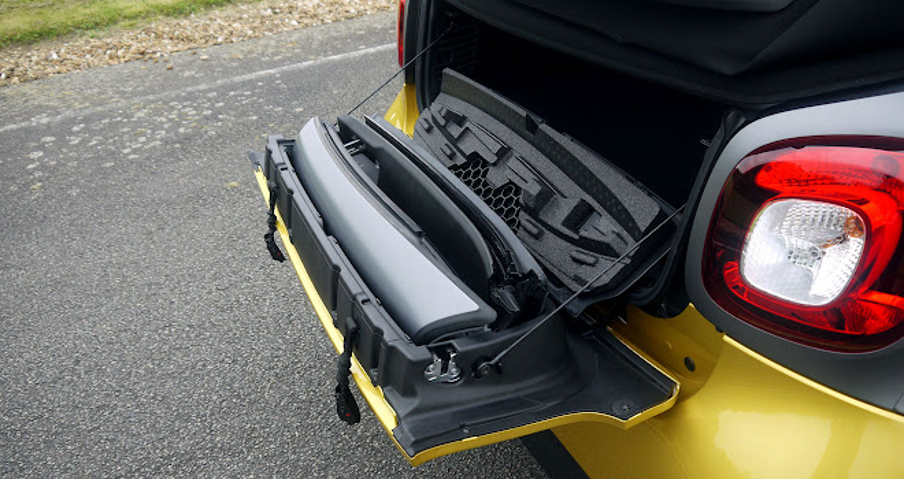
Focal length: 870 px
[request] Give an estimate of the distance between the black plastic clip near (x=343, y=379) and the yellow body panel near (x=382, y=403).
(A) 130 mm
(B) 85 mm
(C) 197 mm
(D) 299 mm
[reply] (B)
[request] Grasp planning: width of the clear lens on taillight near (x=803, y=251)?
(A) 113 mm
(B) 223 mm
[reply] (A)
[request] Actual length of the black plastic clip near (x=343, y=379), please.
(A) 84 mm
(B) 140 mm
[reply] (B)
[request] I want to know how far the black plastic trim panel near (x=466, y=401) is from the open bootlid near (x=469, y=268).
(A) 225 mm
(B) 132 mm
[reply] (A)
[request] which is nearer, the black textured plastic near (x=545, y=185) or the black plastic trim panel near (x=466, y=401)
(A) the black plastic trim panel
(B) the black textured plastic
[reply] (A)
